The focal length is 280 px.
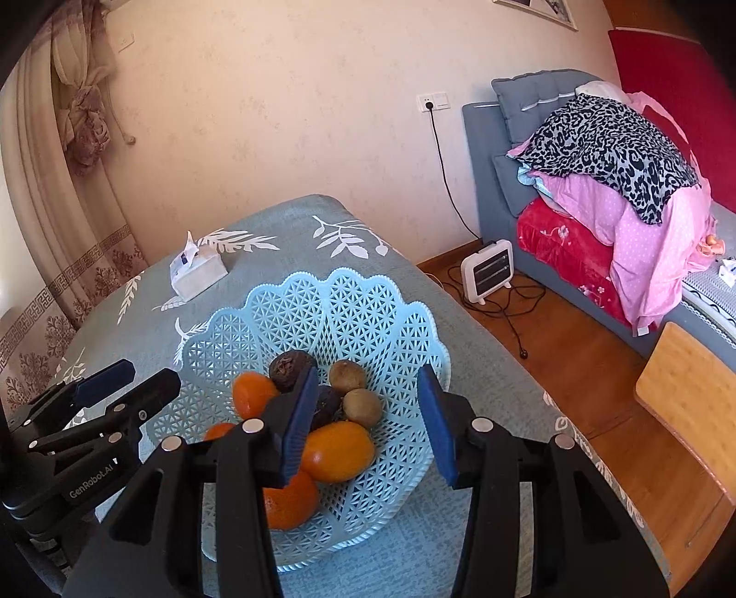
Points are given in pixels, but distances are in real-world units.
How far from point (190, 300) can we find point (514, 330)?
116.5 cm

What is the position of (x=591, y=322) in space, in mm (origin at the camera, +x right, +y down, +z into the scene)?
(1016, 92, 963)

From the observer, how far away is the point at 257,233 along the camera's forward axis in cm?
53.1

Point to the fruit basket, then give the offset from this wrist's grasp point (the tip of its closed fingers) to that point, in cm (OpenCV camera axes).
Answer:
(322, 313), offset (-3.5, -2.7, 10.1)

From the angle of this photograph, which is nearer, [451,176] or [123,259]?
[123,259]

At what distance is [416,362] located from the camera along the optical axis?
0.544ft

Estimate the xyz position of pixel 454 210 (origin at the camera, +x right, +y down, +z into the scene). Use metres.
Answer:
(0.493, -0.500, 1.448)

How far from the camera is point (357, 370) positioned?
18.6 centimetres

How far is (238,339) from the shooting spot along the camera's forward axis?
0.23 metres

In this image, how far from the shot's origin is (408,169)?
125.7 cm

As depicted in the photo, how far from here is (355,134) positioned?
1.10 metres

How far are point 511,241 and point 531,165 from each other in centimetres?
42.5

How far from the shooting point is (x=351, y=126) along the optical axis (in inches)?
42.25

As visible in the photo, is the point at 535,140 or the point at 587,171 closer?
the point at 587,171

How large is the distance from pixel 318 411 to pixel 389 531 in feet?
0.26

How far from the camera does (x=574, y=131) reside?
2.757ft

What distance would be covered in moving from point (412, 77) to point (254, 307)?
53.62 inches

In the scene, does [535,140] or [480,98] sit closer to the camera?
[535,140]
